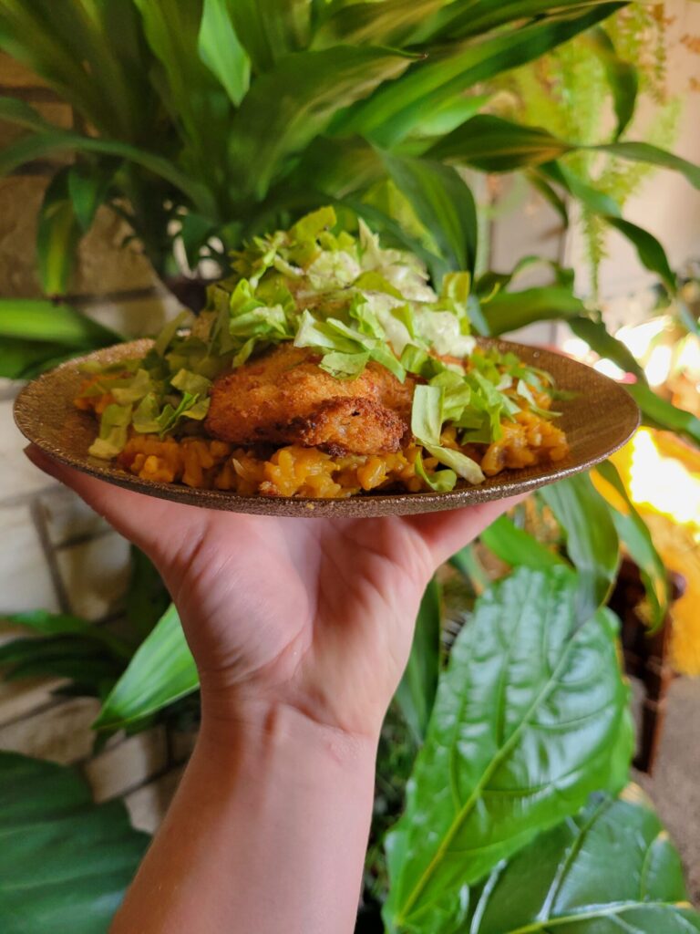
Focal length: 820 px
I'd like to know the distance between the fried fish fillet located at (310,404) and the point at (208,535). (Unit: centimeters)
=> 8.8 cm
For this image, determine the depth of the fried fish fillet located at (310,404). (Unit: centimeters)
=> 28.1 cm
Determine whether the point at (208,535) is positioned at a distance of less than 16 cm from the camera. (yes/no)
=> No
